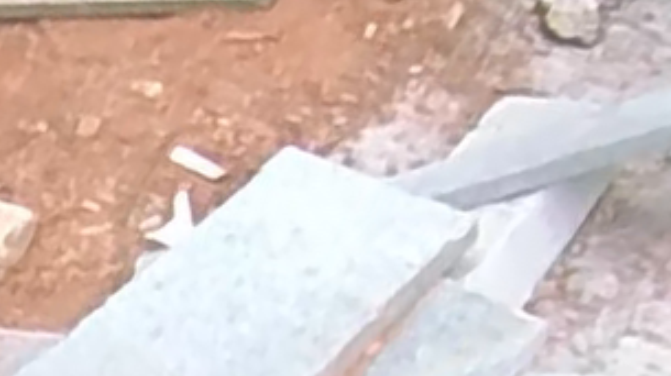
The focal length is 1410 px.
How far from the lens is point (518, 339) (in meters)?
0.661

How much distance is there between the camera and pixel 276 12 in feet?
3.320

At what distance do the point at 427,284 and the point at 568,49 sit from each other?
1.075 ft

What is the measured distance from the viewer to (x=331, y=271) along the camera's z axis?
2.264 feet

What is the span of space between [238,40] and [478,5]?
17.1 centimetres

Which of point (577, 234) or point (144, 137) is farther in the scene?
point (144, 137)

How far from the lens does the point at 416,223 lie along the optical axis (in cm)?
71.1

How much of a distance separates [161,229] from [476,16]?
0.297m

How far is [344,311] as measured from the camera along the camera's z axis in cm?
66.8

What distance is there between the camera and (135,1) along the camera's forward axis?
100.4cm

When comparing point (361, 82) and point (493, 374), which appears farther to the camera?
point (361, 82)

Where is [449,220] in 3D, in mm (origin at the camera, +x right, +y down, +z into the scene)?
(57, 17, 710)

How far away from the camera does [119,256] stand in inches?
32.39

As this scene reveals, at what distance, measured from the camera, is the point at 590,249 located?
77.4 cm

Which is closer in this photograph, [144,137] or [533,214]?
[533,214]

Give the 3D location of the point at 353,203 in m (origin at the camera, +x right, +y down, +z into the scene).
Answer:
(0.009, 0.008, 0.729)

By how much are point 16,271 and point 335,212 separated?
19.9cm

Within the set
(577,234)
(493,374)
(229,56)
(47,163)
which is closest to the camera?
(493,374)

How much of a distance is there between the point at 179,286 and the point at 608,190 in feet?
0.864

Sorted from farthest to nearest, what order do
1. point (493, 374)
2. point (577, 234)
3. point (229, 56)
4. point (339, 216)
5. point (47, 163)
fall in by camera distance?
1. point (229, 56)
2. point (47, 163)
3. point (577, 234)
4. point (339, 216)
5. point (493, 374)

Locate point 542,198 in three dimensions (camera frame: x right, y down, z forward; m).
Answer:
(0.111, 0.006, 0.764)

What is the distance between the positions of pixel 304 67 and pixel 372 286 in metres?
0.310

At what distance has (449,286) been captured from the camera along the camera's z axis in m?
0.692
